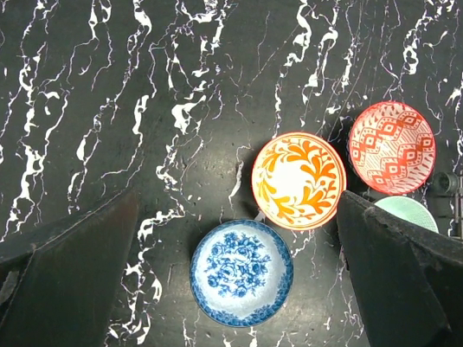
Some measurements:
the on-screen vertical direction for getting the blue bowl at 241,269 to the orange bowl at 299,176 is up
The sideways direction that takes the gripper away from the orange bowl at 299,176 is left.
